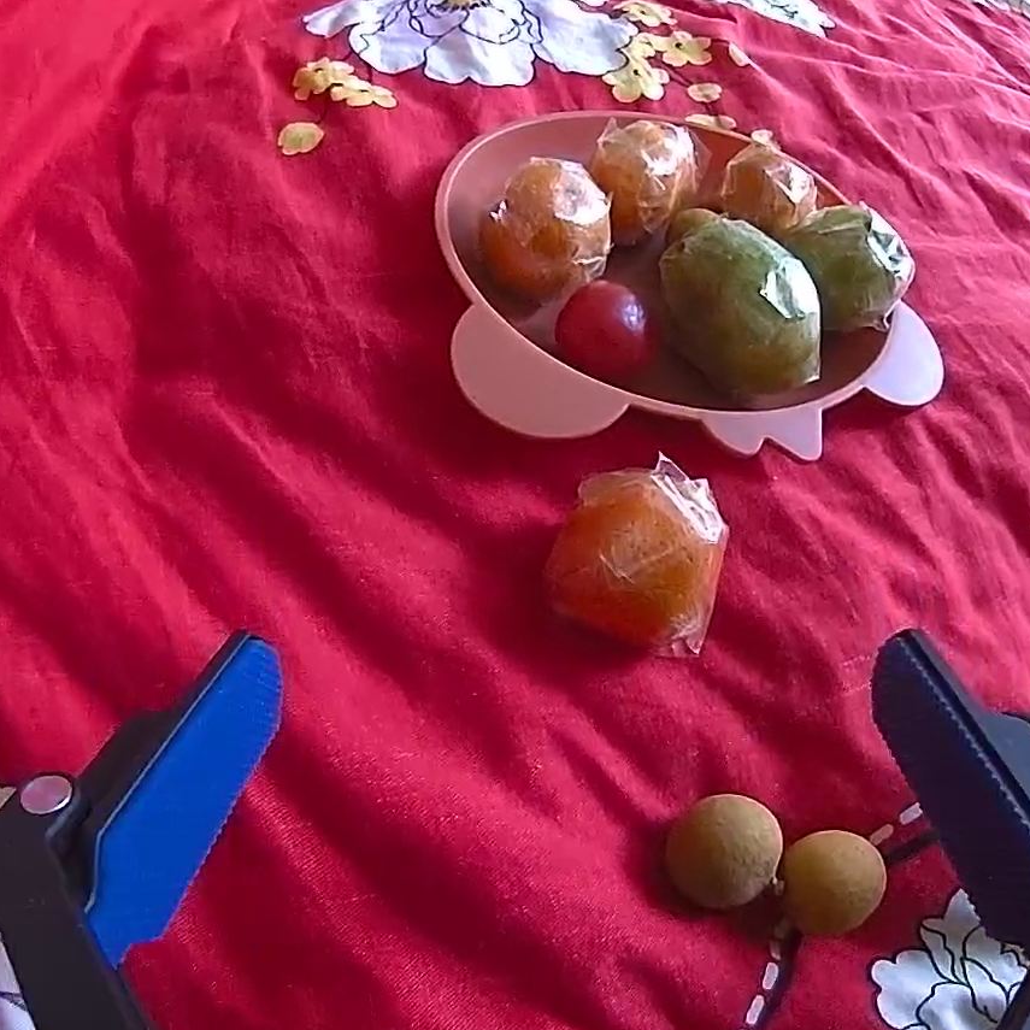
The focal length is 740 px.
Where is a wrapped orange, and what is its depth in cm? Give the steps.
Pixel: (637, 560)
Edges: (613, 639), (668, 460)
Span in the image = √((668 − 613)² + (639 − 460)²) = 187 px
Actual span ≈ 4.2 cm
Distance from the camera = focal length × actual span ÷ span in the image = 740 × 4.2 ÷ 187 = 16.6 cm
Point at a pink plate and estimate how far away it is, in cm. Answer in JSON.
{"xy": [496, 383], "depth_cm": 18.3}
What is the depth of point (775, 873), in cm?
14.1
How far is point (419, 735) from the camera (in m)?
0.145
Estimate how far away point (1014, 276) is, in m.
0.274
